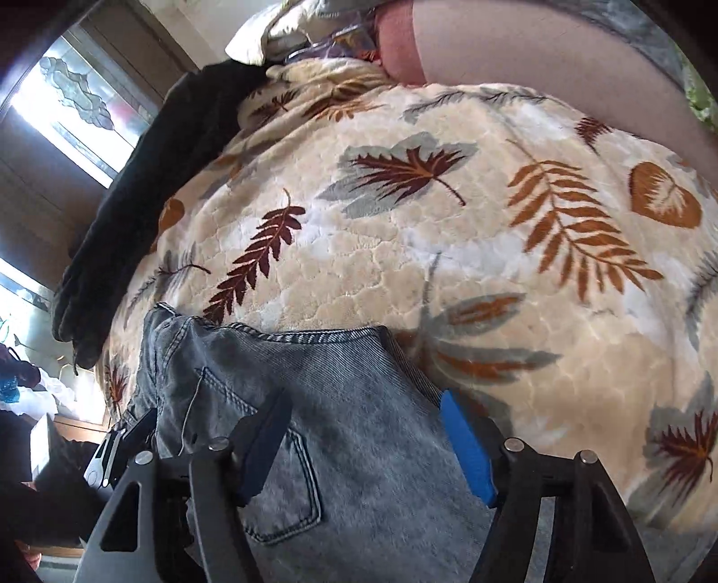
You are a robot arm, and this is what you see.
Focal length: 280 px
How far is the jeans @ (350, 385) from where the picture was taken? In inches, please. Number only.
6.8
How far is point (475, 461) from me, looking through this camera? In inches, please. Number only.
3.0
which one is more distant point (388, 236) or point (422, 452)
point (388, 236)
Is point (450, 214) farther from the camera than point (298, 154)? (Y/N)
N
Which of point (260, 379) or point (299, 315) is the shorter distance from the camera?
point (260, 379)
